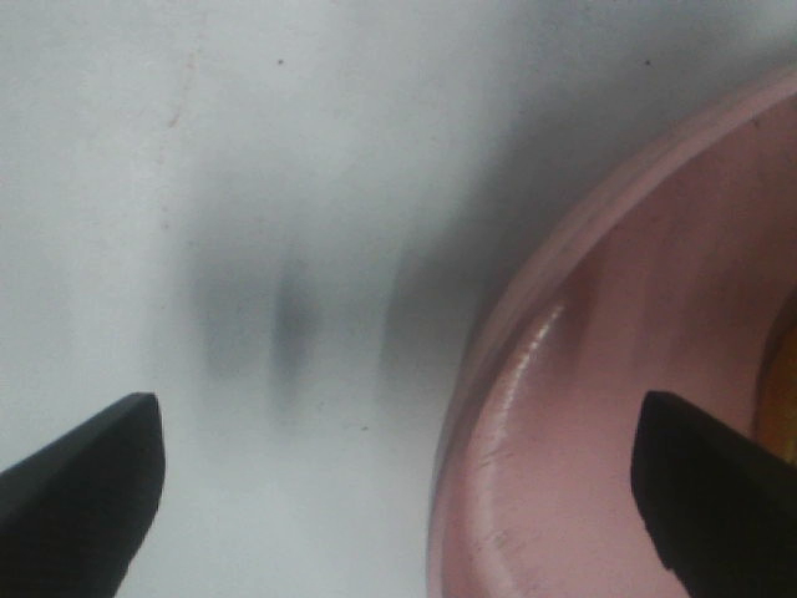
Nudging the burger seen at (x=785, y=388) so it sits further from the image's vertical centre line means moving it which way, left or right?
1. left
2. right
2
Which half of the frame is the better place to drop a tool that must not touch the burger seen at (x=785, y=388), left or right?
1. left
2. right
1
